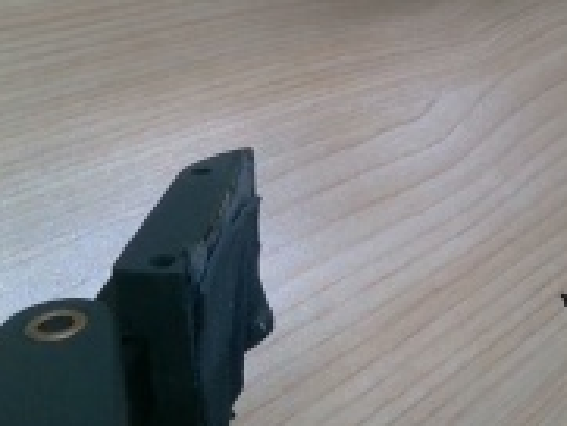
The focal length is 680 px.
1. Give the depth of the surface at [151, 305] relative to the camera. No need to be exact.
72mm.
2. Give the depth of the surface at [217, 195] relative to the camera. No need to be exact.
87mm.
3. Give the depth of the surface at [565, 57] relative to the camera. No need to be exact.
244mm.
